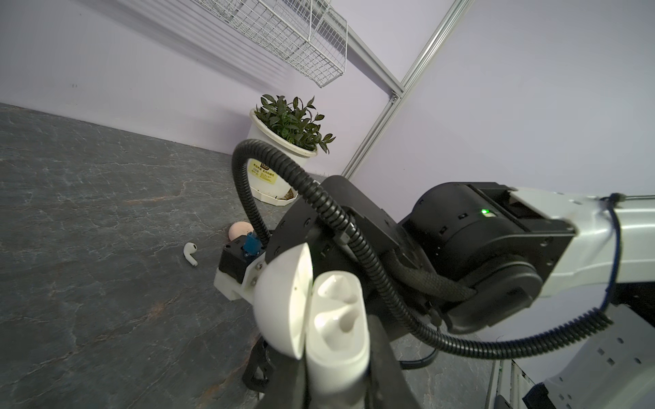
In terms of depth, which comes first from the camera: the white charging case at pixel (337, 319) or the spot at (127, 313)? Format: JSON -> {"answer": "white charging case at pixel (337, 319)"}
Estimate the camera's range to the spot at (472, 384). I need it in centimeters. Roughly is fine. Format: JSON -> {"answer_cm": 46}
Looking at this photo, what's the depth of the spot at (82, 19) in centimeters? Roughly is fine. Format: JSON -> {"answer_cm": 35}
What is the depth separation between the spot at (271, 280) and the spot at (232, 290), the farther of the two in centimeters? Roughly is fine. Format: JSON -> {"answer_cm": 13}
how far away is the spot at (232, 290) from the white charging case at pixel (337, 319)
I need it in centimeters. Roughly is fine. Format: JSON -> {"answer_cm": 17}
